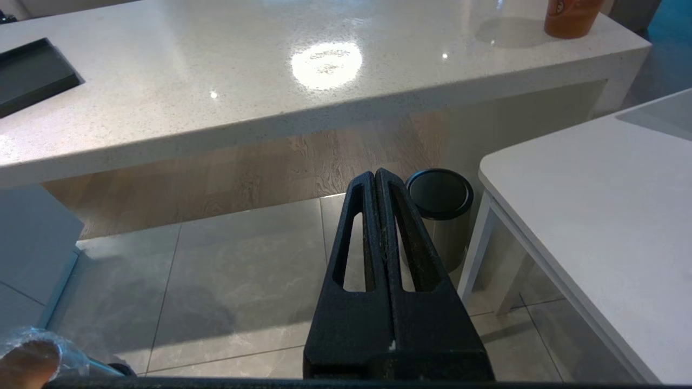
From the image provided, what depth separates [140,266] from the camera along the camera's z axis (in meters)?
1.337

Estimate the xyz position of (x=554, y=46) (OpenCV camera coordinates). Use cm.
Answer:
(29.1, -21.6, 48.4)

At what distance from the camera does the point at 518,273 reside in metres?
0.898

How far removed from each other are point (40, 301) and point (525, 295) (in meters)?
1.589

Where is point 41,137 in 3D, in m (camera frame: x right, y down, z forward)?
(-0.436, -0.086, 0.483)

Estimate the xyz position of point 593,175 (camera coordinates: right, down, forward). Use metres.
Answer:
(0.323, -0.030, 0.453)

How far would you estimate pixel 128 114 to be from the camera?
49.6cm

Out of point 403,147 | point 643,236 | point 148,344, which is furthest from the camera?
point 403,147

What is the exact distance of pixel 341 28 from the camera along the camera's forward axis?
603 millimetres

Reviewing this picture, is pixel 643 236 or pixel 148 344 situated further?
pixel 148 344

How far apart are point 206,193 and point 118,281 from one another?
0.482m

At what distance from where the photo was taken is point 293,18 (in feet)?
2.151

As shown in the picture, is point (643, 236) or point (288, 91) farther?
point (288, 91)

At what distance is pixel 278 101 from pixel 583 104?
0.481 meters

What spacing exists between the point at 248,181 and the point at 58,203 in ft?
2.283

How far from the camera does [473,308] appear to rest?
3.578 ft

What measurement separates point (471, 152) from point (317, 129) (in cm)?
66.6

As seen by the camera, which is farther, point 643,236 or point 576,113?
point 576,113

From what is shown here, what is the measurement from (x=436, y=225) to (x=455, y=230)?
7.5 cm

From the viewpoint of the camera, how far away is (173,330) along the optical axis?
3.788 feet

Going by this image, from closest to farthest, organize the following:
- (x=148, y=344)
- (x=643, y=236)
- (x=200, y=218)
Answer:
1. (x=643, y=236)
2. (x=148, y=344)
3. (x=200, y=218)

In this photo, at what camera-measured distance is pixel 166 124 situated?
1.535 ft

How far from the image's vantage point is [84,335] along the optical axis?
117.2 cm
